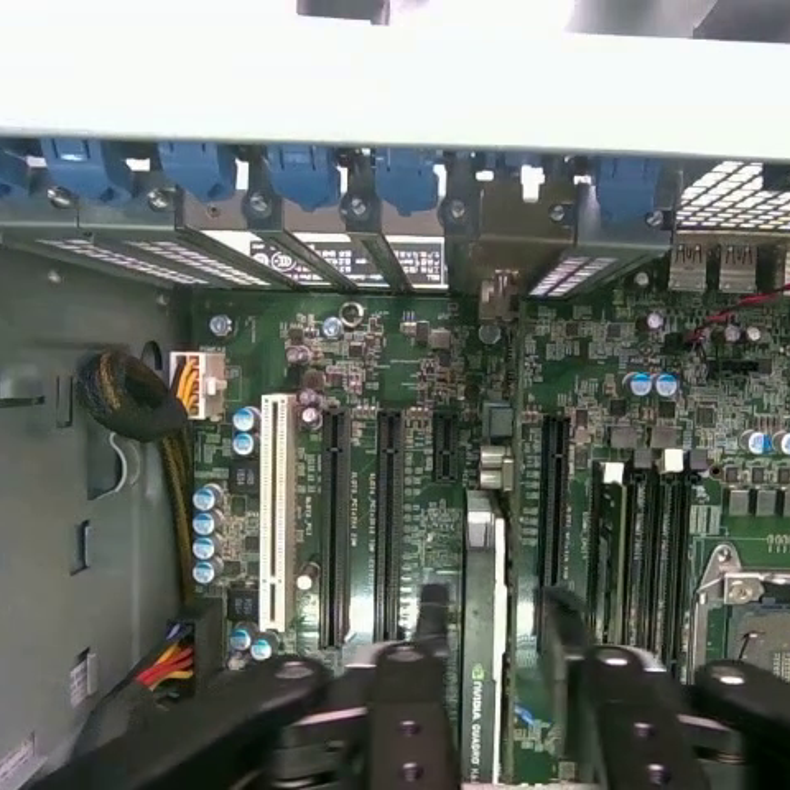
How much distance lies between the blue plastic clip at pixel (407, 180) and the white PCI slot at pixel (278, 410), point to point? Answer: About 5.1 inches
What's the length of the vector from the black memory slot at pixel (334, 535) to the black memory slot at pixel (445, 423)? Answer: About 2.3 inches
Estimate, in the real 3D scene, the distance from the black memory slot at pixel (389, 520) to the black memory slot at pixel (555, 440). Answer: About 2.7 inches
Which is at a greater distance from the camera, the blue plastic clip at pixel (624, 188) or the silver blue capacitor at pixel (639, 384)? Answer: The silver blue capacitor
